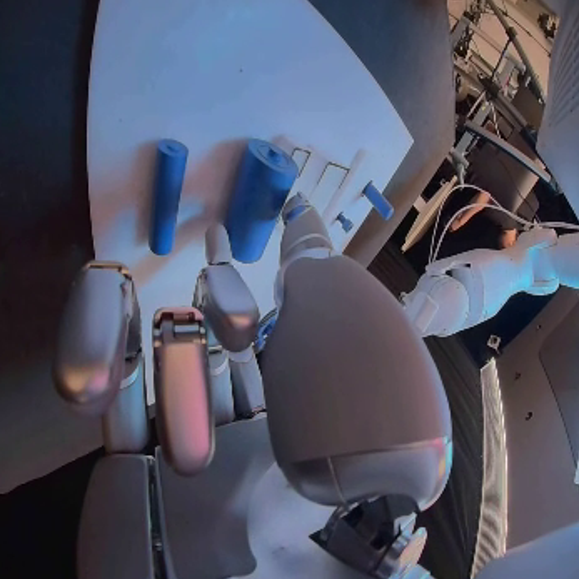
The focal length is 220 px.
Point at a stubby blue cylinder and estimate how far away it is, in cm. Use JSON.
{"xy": [171, 154], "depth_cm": 8.6}
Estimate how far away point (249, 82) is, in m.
0.10
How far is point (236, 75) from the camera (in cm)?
9.1
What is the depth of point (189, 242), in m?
0.15
